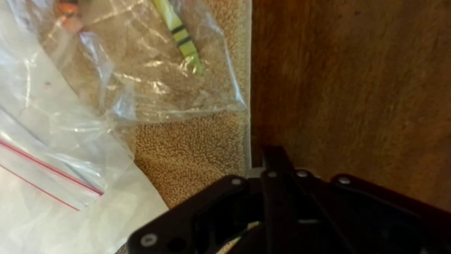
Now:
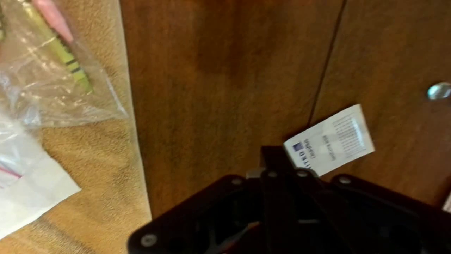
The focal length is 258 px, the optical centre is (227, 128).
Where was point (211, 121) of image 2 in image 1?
[355, 115]
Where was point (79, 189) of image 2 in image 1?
hidden
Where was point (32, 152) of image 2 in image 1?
[118, 159]
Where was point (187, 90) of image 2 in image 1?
[328, 69]
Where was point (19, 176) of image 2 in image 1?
[100, 193]
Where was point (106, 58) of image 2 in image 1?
[227, 21]
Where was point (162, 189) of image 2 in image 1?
hidden
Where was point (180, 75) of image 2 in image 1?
[323, 45]
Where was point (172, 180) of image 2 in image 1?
hidden
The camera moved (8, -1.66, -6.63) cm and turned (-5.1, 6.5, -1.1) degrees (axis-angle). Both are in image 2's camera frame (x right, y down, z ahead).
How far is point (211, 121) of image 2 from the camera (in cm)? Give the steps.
Same point in image 1: (355, 115)
Lens distortion: small
Without the rotation = (355, 115) rotated by (5.1, -6.5, 1.1) degrees = (322, 95)
Shift in x = 322 − 211 = 111 px
Pixels from centre = 322 − 227 = 95 px
Depth = (focal length × move right − pixels from centre × move ahead) / shift = (258 × 8 − 95 × (-6.63)) / 111 = (2064 − (-629.85)) / 111 = 2693.85 / 111 = 24.3 cm
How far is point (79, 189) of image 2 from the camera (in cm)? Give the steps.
Same point in image 1: hidden, so can't triangulate
Depth ≈ 25.4 cm
